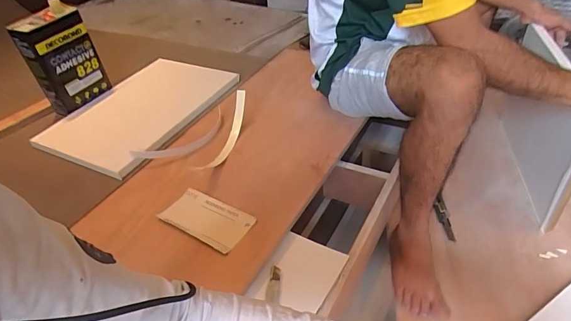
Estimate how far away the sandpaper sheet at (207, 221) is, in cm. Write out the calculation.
Edges: (175, 201), (242, 238)
True size ≈ 15.6 cm
Apparent size = √((242 - 175)² + (238 - 201)²) = 77 px
Focal length ≈ 370 px
Depth = focal length × true size / apparent size = 370 × 15.6 / 77 = 75.0 cm
